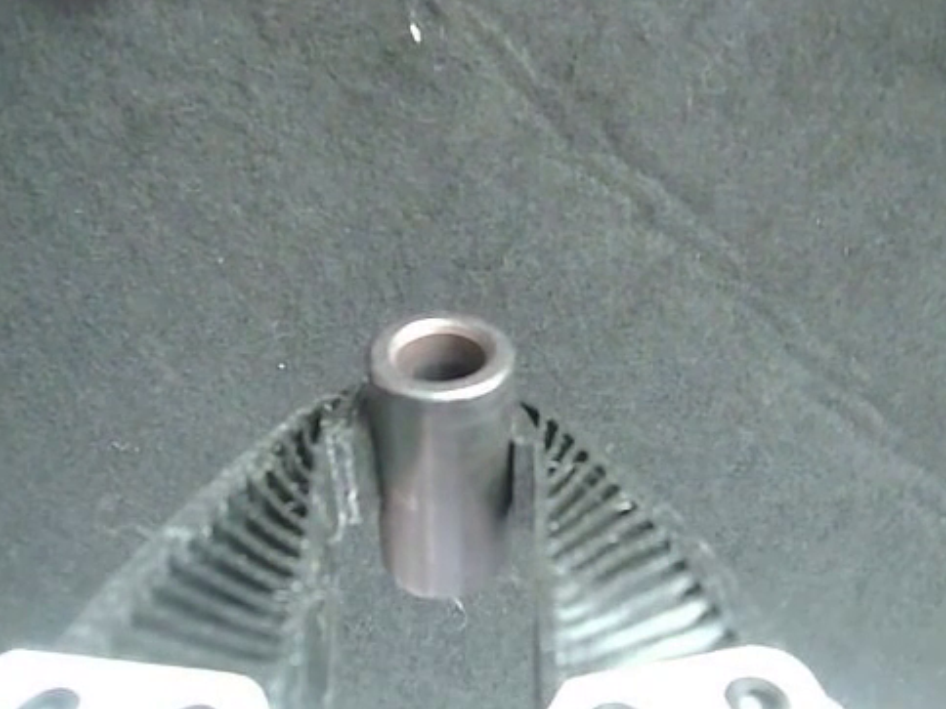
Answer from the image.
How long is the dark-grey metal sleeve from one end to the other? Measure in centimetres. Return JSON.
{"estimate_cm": 4.1}
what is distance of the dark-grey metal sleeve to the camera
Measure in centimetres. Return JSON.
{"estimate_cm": 11.6}
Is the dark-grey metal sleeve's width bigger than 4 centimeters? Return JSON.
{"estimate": false}
